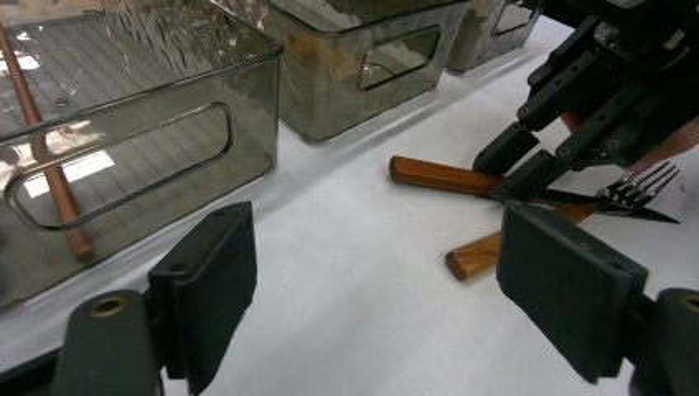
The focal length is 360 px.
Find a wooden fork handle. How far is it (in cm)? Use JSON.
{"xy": [411, 170], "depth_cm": 22.2}
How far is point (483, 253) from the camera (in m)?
0.19
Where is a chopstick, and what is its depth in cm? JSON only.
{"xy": [60, 187], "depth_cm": 17.4}
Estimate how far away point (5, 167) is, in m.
0.11
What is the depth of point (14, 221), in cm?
12.3
